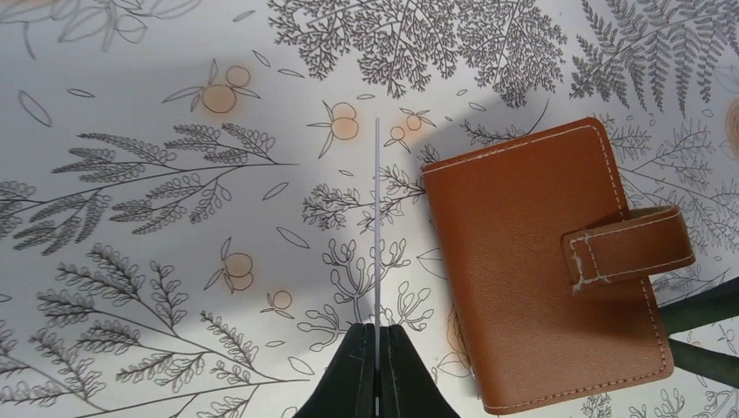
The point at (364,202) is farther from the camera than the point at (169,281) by 23 mm.
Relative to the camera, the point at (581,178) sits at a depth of 144 mm.
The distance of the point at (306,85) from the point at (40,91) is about 86 mm.
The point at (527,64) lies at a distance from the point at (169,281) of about 179 mm.
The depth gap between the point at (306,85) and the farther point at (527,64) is 33 mm.
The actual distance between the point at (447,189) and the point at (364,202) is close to 33 mm.
